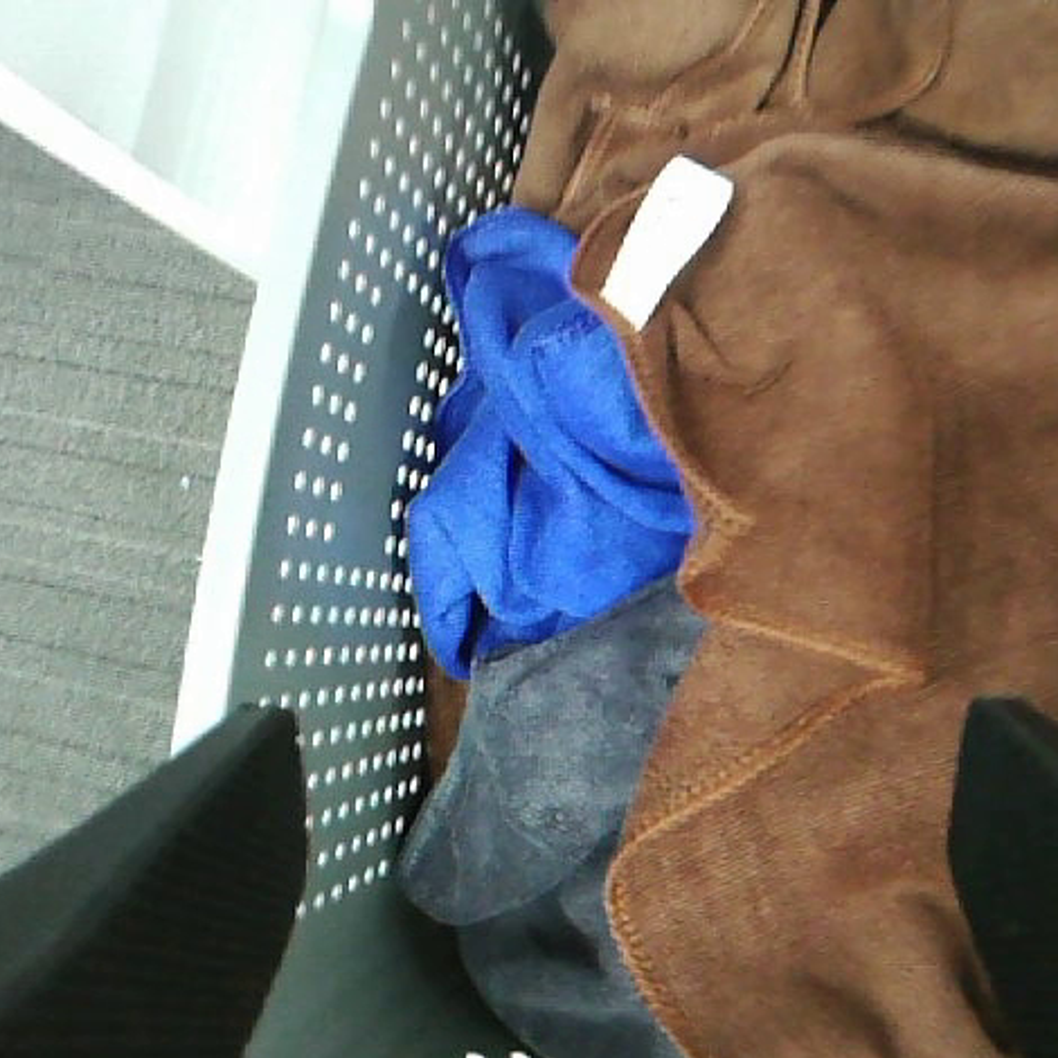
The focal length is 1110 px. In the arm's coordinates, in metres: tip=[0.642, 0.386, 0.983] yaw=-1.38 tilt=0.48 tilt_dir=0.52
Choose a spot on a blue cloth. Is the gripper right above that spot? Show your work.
Blue cloth: pixel (543, 498)
Spot straight below the gripper: (711, 681)
Gap right in the picture: about -0.050 m
Gap up in the picture: about 0.046 m
Picture right, in the arm's axes = (cos(yaw), sin(yaw)) = (cos(-1.38), sin(-1.38)) = (0.190, -0.982)
Picture up, in the arm's axes = (-sin(yaw), cos(yaw)) = (0.982, 0.190)
Move = gap right * picture right + gap up * picture up = -0.050 * (0.190, -0.982) + 0.046 * (0.982, 0.190) = (0.036, 0.058) m
Goal = tip + move = (0.642, 0.386) + (0.036, 0.058) = (0.678, 0.444) m
Distance to move = sqrt(0.036^2 + 0.058^2) = 0.068 m
Lined up (within 0.02 m)? 0.068 >= 0.02, so no
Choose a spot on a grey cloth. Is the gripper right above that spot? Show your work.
Grey cloth: pixel (566, 788)
Spot straight below the gripper: (711, 681)
Gap right in the picture: about -0.037 m
Gap up in the picture: about -0.029 m
Picture right, in the arm's axes = (cos(yaw), sin(yaw)) = (cos(-1.38), sin(-1.38)) = (0.190, -0.982)
Picture up, in the arm's axes = (-sin(yaw), cos(yaw)) = (0.982, 0.190)
Move = gap right * picture right + gap up * picture up = -0.037 * (0.190, -0.982) + (-0.029) * (0.982, 0.190) = (-0.036, 0.031) m
Goal = tip + move = (0.642, 0.386) + (-0.036, 0.031) = (0.606, 0.417) m
Distance to move = sqrt((-0.036)^2 + 0.031^2) = 0.048 m
Lined up (within 0.02 m)? 0.048 >= 0.02, so no
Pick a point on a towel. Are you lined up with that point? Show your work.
Towel: pixel (901, 451)
Spot straight below the gripper: (711, 681)
Gap right in the picture: about 0.043 m
Gap up in the picture: about 0.054 m
Picture right, in the arm's axes = (cos(yaw), sin(yaw)) = (cos(-1.38), sin(-1.38)) = (0.190, -0.982)
Picture up, in the arm's axes = (-sin(yaw), cos(yaw)) = (0.982, 0.190)
Move = gap right * picture right + gap up * picture up = 0.043 * (0.190, -0.982) + 0.054 * (0.982, 0.190) = (0.061, -0.032) m
Goal = tip + move = (0.642, 0.386) + (0.061, -0.032) = (0.703, 0.354) m
Distance to move = sqrt(0.061^2 + (-0.032)^2) = 0.069 m
Lined up (within 0.02 m)? 0.069 >= 0.02, so no
